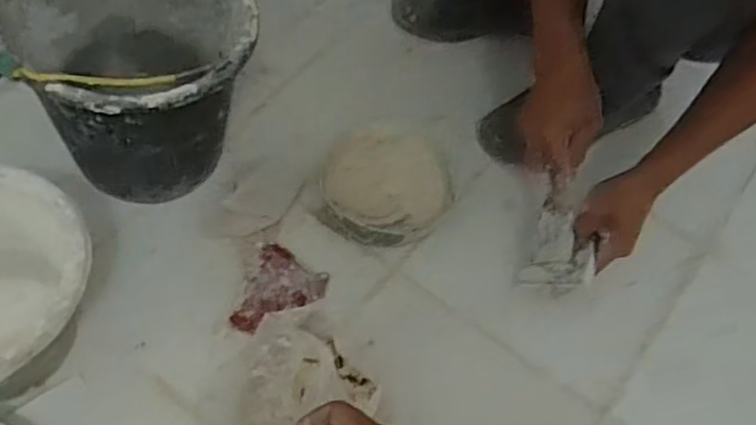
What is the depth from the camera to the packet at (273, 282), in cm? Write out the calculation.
Edge pixels: (287, 248), (246, 334)
True span parallel to the image plane ~ 11.8 cm
Apparent span = sqrt((287 - 246)**2 + (334 - 248)**2) = 95 px
Focal length ~ 680 px
Distance from the camera = focal length * true span / apparent span = 680 * 11.8 / 95 = 84.5 cm
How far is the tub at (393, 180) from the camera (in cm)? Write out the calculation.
Edge pixels: (319, 187), (452, 187)
True span parallel to the image plane ~ 17.7 cm
Apparent span = 452 - 319 = 133 px
Distance from the camera = focal length * true span / apparent span = 680 * 17.7 / 133 = 90.5 cm
